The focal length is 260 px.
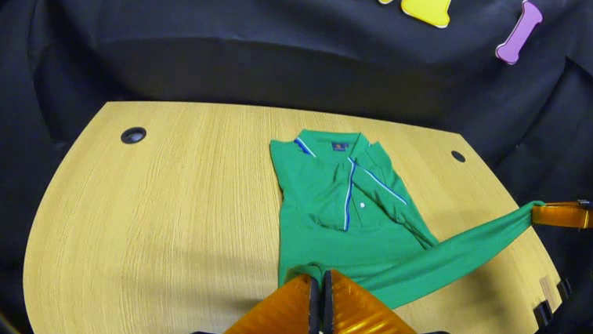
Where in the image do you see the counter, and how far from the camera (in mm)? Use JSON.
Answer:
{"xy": [153, 232], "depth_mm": 278}

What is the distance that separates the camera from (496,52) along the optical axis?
459 millimetres

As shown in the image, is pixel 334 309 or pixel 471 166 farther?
pixel 471 166

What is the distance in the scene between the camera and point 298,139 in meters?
0.481

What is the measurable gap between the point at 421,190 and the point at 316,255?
0.915 ft

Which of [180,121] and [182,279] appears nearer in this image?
[182,279]

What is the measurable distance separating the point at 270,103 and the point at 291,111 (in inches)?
2.13

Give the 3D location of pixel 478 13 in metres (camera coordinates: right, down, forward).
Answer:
(0.444, -0.459, 0.393)

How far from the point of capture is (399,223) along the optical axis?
0.361m

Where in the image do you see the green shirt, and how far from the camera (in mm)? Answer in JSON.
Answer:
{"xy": [338, 208], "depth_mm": 357}

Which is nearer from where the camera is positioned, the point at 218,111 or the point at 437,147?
the point at 218,111

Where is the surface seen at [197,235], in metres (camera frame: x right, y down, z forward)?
(-0.128, 0.097, 0.291)

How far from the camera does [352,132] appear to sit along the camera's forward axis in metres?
0.576

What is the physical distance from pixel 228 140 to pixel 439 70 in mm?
558

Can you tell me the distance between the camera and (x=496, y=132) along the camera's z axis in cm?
69.9

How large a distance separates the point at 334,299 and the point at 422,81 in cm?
65.0

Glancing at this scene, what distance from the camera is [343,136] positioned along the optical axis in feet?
1.708

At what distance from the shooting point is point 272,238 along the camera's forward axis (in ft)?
1.020

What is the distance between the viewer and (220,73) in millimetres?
504
